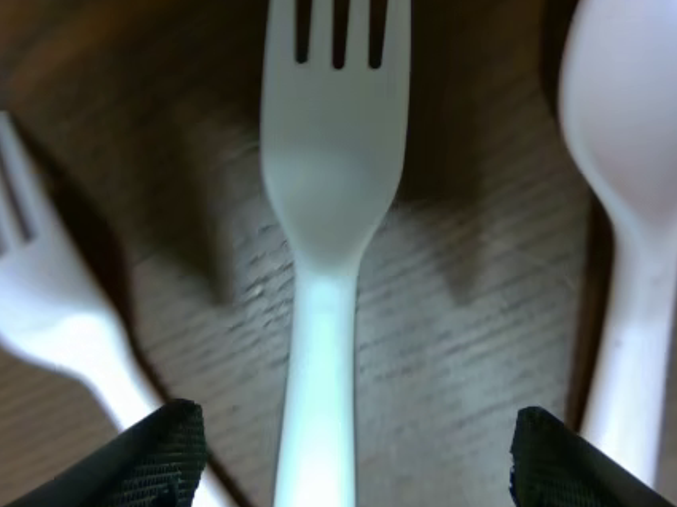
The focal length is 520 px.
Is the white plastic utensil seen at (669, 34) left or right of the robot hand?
right

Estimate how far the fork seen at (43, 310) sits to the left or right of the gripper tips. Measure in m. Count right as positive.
-0.065

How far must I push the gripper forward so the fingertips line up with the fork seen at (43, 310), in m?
0.020

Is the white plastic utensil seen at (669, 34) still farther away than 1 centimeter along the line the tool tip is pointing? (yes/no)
yes

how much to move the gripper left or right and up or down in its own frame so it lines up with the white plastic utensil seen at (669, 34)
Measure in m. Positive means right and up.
[0.052, 0.069]

